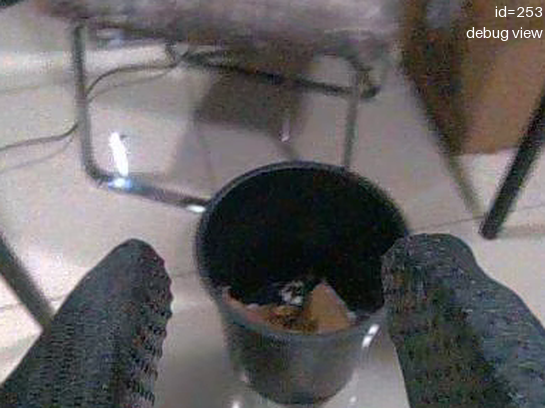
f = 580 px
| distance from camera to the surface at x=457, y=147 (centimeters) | 106.3 |
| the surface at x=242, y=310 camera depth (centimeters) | 80.9 |
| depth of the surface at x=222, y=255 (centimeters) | 75.2 |
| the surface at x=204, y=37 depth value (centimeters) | 70.0 |
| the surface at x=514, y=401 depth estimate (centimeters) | 6.5 |
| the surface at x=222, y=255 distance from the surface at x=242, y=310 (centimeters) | 10.3 |
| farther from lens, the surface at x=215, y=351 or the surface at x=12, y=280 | surface at x=215, y=351 |
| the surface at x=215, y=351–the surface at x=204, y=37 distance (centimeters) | 44.0 |
